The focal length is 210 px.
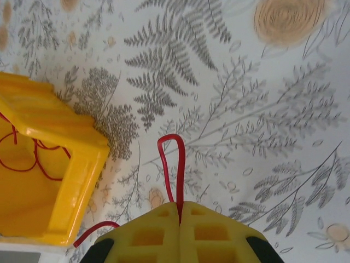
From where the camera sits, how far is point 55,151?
0.270 meters

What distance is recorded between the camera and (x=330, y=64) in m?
0.124

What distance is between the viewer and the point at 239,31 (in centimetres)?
15.0

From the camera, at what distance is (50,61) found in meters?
0.272

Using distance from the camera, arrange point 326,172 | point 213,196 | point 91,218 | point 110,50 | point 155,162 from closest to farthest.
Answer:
point 326,172 < point 213,196 < point 155,162 < point 110,50 < point 91,218

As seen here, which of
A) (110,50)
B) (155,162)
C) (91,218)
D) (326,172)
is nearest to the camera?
(326,172)

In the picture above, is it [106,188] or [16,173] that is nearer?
[106,188]

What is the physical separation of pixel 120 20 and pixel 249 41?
0.130 m

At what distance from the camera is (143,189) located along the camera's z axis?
0.203m

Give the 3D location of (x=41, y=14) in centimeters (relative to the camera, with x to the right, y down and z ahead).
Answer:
(-17.7, -15.4, 27.7)

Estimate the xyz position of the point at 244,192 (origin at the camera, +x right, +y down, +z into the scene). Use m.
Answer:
(0.049, 0.045, 0.154)

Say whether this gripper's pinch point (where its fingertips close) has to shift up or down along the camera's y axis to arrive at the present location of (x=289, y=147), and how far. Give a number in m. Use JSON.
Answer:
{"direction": "up", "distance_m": 0.025}

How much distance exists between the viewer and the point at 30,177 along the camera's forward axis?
0.265 meters

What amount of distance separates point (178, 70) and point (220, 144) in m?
0.070

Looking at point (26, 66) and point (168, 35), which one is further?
point (26, 66)

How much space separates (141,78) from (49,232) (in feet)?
0.569

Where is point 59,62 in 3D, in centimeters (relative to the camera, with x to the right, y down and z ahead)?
(-14.4, -8.5, 26.1)

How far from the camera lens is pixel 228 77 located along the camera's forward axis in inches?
6.13

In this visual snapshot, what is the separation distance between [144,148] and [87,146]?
5.0 centimetres

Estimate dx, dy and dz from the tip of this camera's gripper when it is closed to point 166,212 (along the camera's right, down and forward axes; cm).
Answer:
(-0.5, -0.5, -1.2)

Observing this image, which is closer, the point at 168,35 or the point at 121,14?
the point at 168,35

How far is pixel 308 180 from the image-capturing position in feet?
0.437

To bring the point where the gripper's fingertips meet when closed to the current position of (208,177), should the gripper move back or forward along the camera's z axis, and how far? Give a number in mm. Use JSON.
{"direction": "forward", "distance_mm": 75}

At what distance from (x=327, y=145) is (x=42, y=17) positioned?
343mm

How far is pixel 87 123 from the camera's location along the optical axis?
0.732 ft

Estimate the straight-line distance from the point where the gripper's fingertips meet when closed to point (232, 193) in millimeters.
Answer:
78

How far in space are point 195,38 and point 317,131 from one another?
108 mm
